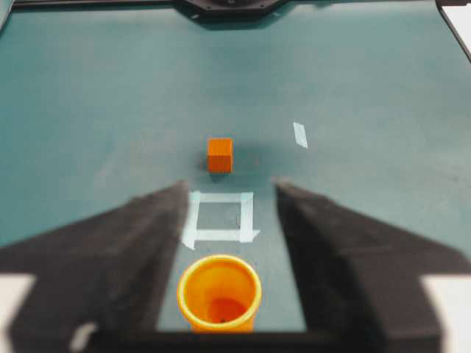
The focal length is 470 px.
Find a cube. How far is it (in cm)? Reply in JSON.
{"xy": [220, 154], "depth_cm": 47.4}
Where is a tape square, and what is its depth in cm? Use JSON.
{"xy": [218, 218], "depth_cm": 44.9}
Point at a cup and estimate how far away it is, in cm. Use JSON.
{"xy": [218, 303], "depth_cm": 37.8}
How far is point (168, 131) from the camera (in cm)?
54.1
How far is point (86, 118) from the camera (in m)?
0.564
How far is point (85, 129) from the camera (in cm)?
54.7
